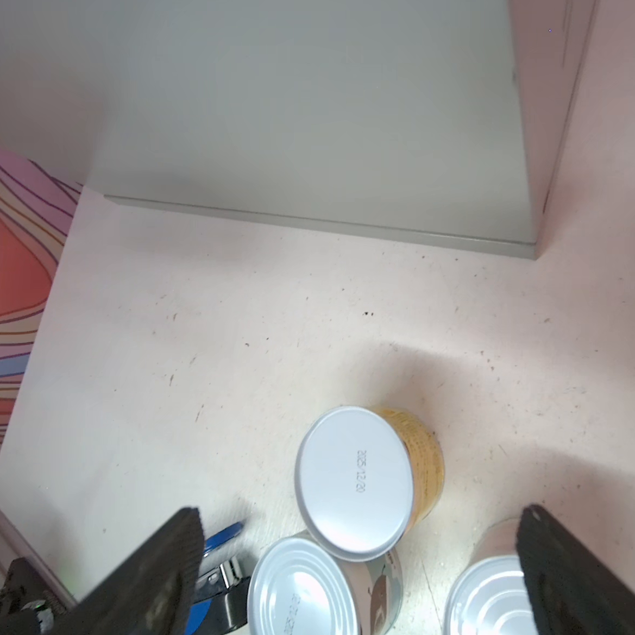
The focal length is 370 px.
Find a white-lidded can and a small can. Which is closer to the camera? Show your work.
White-lidded can: at (487, 603), depth ~ 16.2 cm
Small can: at (321, 598), depth ~ 19.7 cm
Depths: 16.2 < 19.7
Closer: white-lidded can
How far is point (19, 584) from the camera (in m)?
0.418
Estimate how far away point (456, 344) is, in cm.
25.2
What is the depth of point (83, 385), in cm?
45.5
